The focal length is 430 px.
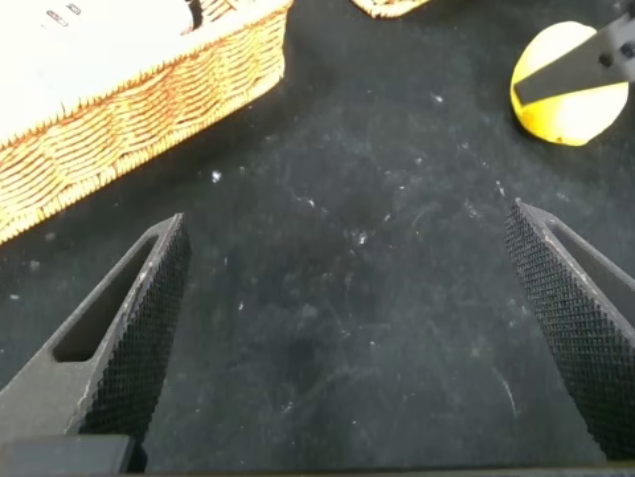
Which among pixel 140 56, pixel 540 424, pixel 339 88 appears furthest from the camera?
pixel 339 88

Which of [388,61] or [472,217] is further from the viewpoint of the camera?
[388,61]

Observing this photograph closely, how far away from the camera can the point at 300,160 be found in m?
0.259

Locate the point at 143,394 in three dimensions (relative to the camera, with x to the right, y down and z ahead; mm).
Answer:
(-37, 33, 90)

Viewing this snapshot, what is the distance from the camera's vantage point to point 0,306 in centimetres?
20.1

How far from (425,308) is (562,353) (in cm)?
14.5

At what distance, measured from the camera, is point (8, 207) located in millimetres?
194

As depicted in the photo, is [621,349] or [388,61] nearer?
[621,349]

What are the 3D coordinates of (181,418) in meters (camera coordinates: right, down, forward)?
(-0.062, 0.083, 0.196)

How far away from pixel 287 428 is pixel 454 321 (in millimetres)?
106

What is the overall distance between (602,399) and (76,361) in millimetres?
99

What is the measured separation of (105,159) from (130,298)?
15.2cm

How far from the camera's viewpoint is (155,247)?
0.107 metres

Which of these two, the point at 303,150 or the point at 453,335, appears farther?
the point at 303,150

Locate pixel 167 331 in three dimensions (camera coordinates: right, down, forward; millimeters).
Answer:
(-37, 23, 105)

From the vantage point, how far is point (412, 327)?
23.1cm

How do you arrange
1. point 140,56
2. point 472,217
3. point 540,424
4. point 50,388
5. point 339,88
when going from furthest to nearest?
point 339,88 → point 472,217 → point 540,424 → point 140,56 → point 50,388

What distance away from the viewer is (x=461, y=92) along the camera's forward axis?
30.2 cm

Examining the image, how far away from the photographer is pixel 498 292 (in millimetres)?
248

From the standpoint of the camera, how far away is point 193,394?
201 mm

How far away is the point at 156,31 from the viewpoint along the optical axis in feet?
0.748

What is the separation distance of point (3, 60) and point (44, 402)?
0.173 m

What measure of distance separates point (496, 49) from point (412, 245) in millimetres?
185
